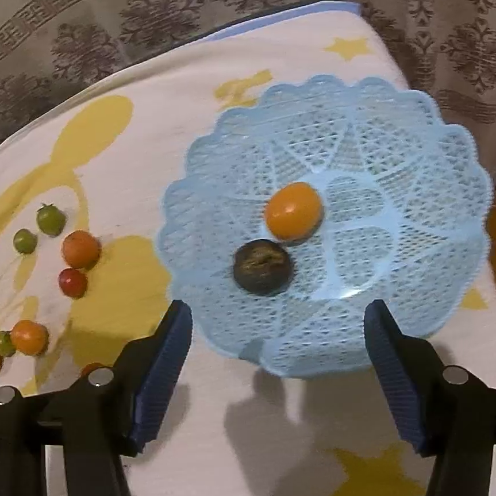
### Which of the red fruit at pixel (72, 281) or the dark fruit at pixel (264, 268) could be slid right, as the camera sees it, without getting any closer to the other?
the dark fruit

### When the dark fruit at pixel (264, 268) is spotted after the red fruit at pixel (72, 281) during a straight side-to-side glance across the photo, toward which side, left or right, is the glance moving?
right

